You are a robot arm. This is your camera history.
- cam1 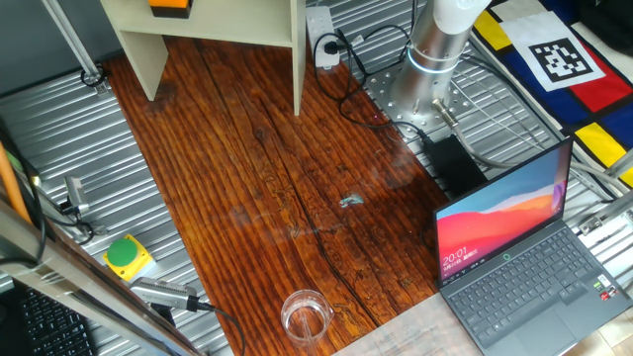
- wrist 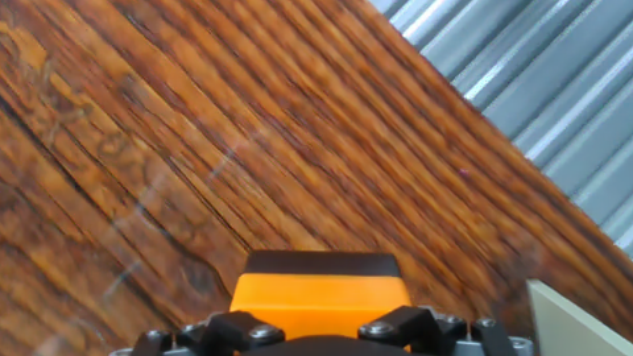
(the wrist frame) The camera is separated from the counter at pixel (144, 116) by 20.3in.
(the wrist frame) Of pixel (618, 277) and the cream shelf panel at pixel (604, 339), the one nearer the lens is the cream shelf panel at pixel (604, 339).
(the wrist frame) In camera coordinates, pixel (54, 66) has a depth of 19.9in.
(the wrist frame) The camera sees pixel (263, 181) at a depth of 20.7in.
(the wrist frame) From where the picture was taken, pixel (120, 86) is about 20.1in away.
